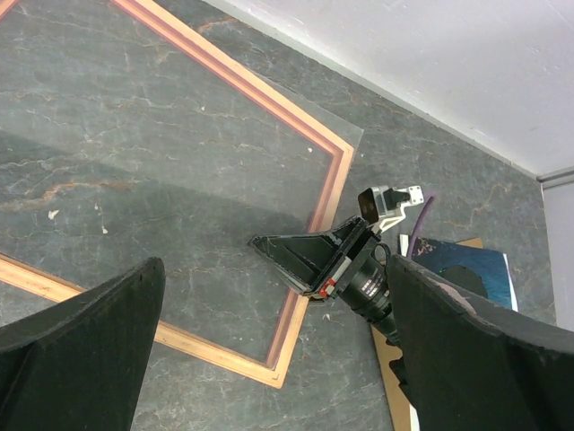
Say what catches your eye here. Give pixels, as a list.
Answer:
- thin clear pane [328, 121]

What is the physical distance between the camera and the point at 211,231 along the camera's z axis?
439 millimetres

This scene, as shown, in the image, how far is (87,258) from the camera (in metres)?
0.366

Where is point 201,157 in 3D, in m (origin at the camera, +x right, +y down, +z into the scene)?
(-0.100, -0.068, 0.452)

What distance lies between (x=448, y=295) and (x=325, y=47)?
0.562 m

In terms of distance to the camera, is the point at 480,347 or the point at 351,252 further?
the point at 351,252

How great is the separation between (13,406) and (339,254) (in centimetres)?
34.9

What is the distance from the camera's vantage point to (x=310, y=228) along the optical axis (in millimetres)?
512

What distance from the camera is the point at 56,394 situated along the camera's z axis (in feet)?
0.249

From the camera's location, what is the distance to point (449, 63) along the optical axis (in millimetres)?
610

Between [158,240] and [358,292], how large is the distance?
215 mm

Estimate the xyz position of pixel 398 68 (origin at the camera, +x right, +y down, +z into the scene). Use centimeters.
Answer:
(18.1, -23.8, 63.1)

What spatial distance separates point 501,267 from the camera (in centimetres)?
71.9

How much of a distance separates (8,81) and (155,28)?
173 mm

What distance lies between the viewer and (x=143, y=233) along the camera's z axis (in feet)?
1.307

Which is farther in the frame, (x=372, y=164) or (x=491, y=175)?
(x=491, y=175)

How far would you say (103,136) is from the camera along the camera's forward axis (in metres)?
0.397

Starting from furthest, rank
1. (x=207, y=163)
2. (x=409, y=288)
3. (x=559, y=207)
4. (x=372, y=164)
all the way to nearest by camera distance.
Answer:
(x=559, y=207)
(x=372, y=164)
(x=207, y=163)
(x=409, y=288)
